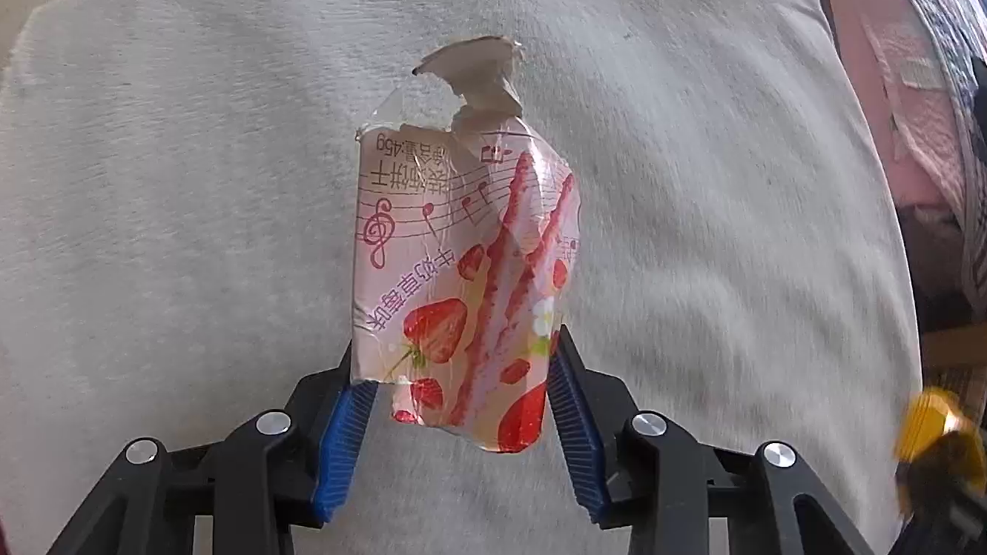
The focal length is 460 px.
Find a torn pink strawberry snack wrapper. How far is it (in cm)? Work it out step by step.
Location: (467, 237)
Edge pixels: (355, 238), (577, 248)
Span in pixels = sqrt((577 - 355)^2 + (248 - 238)^2) = 222 px
Actual span ≈ 5.2 cm
Depth = focal length * actual span / span in pixels = 460 * 5.2 / 222 = 10.8 cm
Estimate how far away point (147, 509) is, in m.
0.049
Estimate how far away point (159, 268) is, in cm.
13.9
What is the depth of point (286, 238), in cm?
15.0
